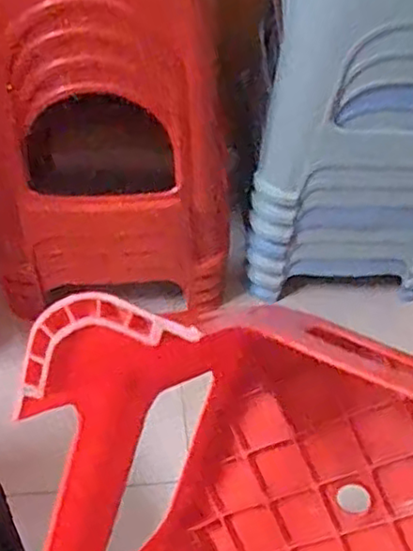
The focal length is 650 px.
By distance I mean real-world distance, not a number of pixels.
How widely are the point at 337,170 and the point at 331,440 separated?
0.498 m

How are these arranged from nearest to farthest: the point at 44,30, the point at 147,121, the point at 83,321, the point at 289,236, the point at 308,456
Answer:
the point at 83,321 → the point at 308,456 → the point at 44,30 → the point at 147,121 → the point at 289,236

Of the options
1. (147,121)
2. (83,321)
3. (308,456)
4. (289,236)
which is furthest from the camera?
(289,236)

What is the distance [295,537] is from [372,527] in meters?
0.063

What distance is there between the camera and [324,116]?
2.800 ft

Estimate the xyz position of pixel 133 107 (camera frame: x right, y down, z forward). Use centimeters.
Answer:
(-8.6, -19.2, 84.4)

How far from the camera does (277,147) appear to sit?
2.946 ft

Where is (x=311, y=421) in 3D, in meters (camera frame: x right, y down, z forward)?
(0.080, 0.111, 0.480)

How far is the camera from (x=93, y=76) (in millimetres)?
805

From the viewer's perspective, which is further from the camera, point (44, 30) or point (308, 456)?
point (44, 30)

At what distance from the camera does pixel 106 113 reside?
844mm

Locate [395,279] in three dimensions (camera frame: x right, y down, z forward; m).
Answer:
(0.303, 0.011, 1.059)

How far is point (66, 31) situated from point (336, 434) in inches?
20.54

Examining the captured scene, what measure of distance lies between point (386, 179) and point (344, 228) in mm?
93

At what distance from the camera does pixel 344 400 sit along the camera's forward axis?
0.467 meters

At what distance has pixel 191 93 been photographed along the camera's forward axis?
2.803ft

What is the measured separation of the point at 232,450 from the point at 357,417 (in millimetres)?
102

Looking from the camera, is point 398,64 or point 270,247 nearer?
point 398,64

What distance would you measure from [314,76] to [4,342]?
0.556m

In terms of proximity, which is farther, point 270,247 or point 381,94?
point 270,247

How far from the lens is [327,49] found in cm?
81.5

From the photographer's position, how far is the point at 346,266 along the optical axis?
40.29 inches

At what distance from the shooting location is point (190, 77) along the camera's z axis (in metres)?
0.840
